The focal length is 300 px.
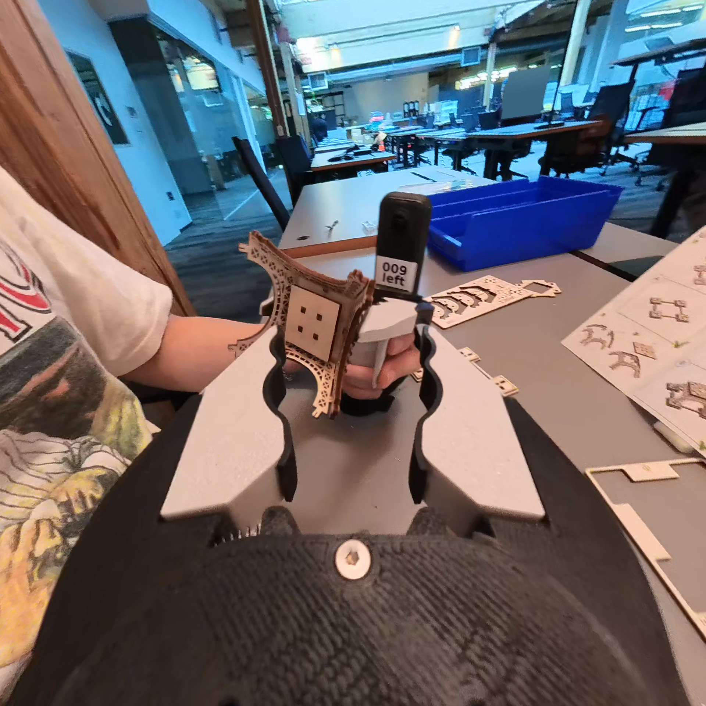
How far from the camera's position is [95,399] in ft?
0.802

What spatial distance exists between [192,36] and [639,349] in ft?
21.661

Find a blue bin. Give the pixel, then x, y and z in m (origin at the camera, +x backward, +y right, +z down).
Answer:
(523, 221), at (-0.503, 0.289, -0.223)

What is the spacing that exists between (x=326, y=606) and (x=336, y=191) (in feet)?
5.155

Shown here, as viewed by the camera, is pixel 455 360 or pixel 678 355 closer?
pixel 455 360

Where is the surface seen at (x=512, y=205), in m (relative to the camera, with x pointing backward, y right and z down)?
(-0.687, 0.370, -0.342)

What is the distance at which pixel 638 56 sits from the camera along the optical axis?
11.824ft

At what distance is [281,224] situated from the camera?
1242 mm

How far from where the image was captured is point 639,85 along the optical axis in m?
3.967

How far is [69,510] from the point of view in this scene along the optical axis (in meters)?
0.196

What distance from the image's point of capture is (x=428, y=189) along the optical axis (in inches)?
43.85

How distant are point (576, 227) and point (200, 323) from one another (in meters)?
0.641

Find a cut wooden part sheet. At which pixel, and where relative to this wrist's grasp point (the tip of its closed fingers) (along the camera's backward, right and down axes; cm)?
[492, 302], offset (-29.3, 21.1, -6.2)

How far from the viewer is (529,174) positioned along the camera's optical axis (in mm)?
4037

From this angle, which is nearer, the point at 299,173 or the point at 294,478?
the point at 294,478

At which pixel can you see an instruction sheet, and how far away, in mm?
[641, 343], 292 mm

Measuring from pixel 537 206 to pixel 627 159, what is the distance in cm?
576.4

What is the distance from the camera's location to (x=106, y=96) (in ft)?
11.237

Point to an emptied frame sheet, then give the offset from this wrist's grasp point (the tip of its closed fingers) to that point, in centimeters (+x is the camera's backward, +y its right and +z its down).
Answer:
[649, 516], offset (-5.0, 20.3, 12.6)

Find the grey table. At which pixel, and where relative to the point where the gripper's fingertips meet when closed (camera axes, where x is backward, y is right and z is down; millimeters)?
[535,363], offset (-183, 207, 26)

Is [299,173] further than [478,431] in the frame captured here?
Yes

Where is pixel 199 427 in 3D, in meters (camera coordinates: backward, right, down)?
(-0.078, -0.041, 0.020)

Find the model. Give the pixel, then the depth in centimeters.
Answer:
(311,324), 15.3 centimeters
